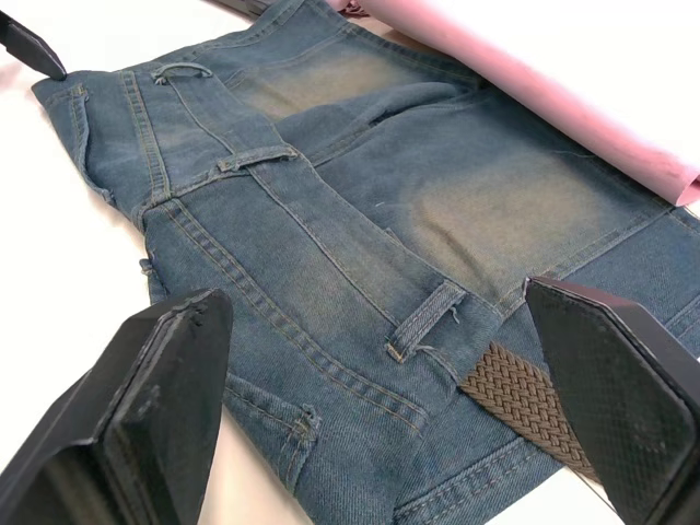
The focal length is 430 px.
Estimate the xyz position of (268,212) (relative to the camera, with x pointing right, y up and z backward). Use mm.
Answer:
(-46, 26, -244)

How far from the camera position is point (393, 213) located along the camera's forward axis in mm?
257

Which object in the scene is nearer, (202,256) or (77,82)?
(202,256)

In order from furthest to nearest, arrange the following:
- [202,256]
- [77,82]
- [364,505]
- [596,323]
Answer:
1. [77,82]
2. [202,256]
3. [364,505]
4. [596,323]

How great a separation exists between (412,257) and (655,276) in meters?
0.140

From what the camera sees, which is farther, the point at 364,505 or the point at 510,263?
the point at 510,263

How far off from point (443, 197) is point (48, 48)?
0.971 feet

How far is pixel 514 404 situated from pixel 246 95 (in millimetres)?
286

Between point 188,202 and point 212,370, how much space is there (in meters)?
0.175

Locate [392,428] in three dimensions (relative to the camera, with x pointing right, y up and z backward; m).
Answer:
(0.017, -0.067, -0.169)

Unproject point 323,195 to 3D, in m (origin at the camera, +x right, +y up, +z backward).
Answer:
(-0.015, 0.038, -0.257)

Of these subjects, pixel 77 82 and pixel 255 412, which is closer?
pixel 255 412

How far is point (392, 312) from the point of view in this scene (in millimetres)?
208

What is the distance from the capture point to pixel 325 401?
17.7 centimetres

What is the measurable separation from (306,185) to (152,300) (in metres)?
0.108

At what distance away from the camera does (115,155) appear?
27.0 cm

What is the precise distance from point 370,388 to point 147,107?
0.259 m

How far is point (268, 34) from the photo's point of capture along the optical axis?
40.0 cm

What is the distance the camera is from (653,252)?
249 millimetres

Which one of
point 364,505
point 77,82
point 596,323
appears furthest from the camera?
point 77,82

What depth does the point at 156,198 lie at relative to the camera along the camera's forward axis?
0.776 ft

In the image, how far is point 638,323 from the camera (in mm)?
69

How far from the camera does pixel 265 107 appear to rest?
323mm
